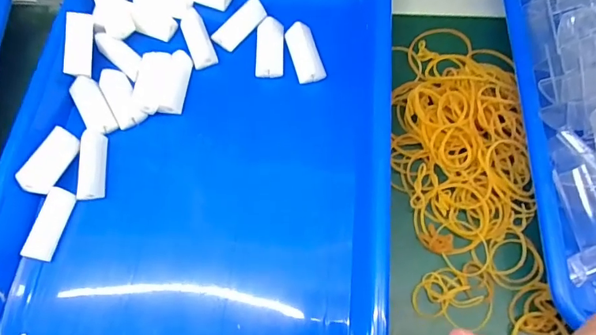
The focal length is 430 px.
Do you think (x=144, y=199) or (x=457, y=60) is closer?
(x=144, y=199)

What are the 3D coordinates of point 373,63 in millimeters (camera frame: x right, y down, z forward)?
(54, -74, 303)

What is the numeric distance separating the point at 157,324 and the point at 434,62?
0.270 metres

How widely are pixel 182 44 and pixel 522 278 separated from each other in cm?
29.6

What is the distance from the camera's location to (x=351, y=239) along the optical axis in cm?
27.6

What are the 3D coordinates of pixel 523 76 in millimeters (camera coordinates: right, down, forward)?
(154, -63, 293)

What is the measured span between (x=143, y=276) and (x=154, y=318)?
27 mm

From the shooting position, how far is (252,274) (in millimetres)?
270

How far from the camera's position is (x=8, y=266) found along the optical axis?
26.9 centimetres

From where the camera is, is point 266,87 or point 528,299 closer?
point 528,299

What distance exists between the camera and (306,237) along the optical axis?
281 millimetres

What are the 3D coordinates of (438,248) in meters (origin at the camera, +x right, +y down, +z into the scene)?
(0.090, 0.052, 0.274)

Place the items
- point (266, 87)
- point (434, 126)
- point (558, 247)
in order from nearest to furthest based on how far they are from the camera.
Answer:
point (558, 247) < point (434, 126) < point (266, 87)

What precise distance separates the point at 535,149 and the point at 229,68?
8.68 inches

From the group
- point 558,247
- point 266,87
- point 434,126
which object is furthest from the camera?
point 266,87

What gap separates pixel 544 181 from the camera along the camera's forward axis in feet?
0.866

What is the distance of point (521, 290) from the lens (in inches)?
10.51

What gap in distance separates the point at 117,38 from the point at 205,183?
137mm

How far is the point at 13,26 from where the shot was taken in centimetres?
35.5

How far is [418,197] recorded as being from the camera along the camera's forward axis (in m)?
0.287

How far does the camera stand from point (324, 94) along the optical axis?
31.3 cm

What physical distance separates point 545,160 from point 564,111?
4.2 centimetres
